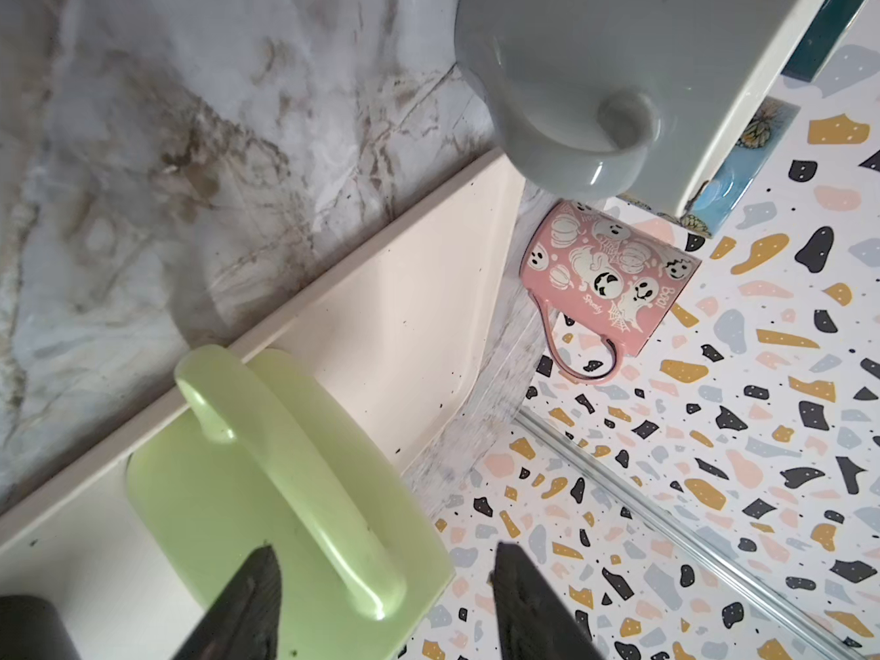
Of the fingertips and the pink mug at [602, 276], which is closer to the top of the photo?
the pink mug at [602, 276]
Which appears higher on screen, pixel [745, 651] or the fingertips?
the fingertips
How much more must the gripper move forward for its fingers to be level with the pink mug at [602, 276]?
10.5 inches
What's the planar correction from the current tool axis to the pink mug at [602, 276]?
right by 6.8 inches and down by 1.5 inches
